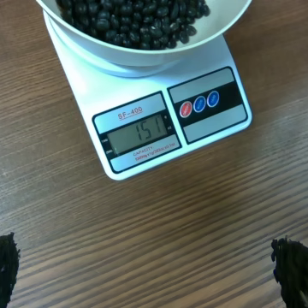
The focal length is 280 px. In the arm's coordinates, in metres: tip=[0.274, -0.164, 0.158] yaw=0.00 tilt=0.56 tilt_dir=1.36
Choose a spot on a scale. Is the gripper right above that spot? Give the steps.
Scale: at (208, 119)
Going straight down, the gripper lands at: (127, 206)
Error right in the image ≈ 0.073 m
Error up in the image ≈ 0.083 m
Image right, in the arm's axes = (cos(yaw), sin(yaw)) = (cos(0.00), sin(0.00)) = (1.000, 0.000)
Image up, in the arm's axes = (-sin(yaw), cos(yaw)) = (0.000, 1.000)
Move = error right × image right + error up × image up = 0.073 × (1.000, 0.000) + 0.083 × (0.000, 1.000) = (0.073, 0.083) m
Goal = tip + move = (0.274, -0.164) + (0.073, 0.083) = (0.347, -0.081) m
Distance to move = √(0.073² + 0.083²) = 0.111 m
Lined up (within 0.02 m)? 0.111 ≥ 0.02, so no
